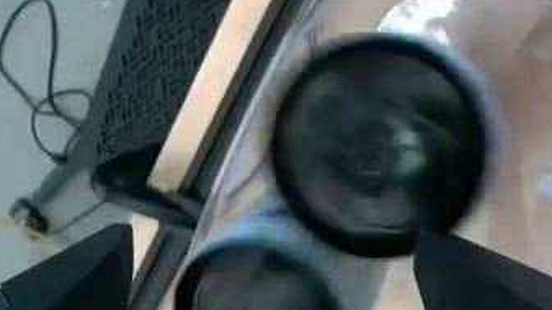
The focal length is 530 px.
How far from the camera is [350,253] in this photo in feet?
0.495

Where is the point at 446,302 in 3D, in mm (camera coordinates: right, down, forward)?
(30, 26, 96)

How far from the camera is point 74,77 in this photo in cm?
137.2

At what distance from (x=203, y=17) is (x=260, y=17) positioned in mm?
341

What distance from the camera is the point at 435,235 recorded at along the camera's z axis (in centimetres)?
10.4

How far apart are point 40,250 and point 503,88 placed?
61.73 inches

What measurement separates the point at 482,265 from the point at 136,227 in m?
0.278

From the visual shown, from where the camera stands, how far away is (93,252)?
0.087m

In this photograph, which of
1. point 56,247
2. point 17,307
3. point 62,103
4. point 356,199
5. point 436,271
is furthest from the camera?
point 56,247

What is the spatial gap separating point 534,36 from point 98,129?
0.553 m

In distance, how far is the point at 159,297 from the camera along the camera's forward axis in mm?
358

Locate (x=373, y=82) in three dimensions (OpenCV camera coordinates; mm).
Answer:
(27, -21, 154)

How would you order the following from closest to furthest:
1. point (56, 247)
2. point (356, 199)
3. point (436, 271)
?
point (436, 271) < point (356, 199) < point (56, 247)

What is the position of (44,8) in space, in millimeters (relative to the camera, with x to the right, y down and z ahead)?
(-615, -389, 1357)

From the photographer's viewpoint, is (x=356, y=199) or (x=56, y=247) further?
(x=56, y=247)

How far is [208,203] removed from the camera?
0.311m

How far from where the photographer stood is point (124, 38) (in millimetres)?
638

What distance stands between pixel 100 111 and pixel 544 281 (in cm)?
65.4

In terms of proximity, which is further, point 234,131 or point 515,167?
point 234,131

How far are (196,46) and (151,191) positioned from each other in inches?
12.99

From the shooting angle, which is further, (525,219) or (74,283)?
(525,219)

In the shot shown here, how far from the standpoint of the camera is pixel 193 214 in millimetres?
311

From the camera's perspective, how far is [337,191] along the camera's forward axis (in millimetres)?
153
